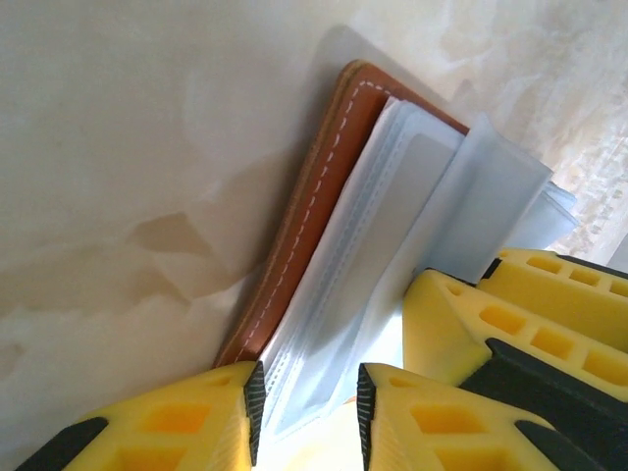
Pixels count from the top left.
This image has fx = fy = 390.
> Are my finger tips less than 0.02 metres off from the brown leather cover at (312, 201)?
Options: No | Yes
No
